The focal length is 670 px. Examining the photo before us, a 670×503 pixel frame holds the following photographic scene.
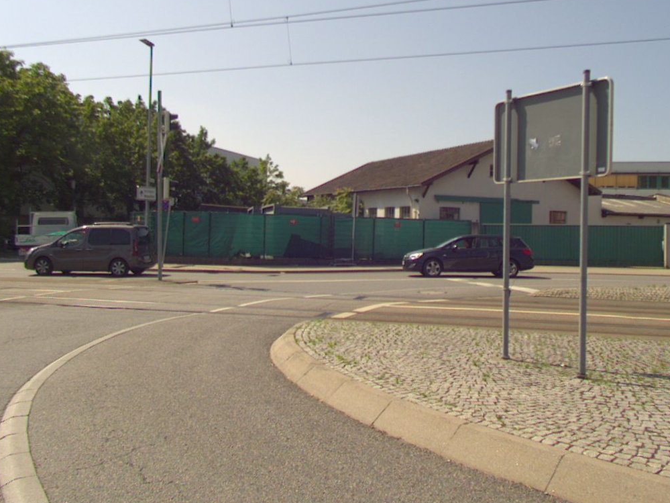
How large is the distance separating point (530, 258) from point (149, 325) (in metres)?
15.6

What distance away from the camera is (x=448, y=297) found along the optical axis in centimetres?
1686

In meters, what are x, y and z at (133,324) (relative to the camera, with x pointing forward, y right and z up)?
(11.40, -3.41, -1.19)

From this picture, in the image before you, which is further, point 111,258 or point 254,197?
point 254,197

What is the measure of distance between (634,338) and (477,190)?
31.8 m

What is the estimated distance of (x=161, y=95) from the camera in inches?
763

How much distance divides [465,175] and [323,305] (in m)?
28.7

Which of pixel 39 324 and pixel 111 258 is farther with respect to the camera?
pixel 111 258

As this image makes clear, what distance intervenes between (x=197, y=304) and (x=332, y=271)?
13.4 m

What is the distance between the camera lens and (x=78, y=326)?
11127 mm

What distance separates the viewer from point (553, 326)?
39.0 feet

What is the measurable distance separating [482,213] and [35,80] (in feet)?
91.7

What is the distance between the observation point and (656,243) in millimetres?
29720

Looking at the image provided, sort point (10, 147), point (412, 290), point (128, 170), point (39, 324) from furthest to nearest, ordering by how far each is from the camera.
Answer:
point (128, 170) > point (10, 147) > point (412, 290) > point (39, 324)

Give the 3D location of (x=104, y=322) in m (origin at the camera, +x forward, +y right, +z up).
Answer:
(11.62, -3.98, -1.17)

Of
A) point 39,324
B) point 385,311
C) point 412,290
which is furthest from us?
point 412,290

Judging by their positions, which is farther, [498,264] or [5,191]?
[5,191]

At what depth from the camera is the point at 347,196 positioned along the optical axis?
48.1 meters

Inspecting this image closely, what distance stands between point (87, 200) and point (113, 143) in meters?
5.31

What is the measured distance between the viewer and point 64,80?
43.3m

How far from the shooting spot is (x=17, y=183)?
4133cm

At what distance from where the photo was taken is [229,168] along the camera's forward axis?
237 feet

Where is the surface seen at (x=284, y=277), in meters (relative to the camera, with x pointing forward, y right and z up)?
(25.69, -1.95, -0.96)
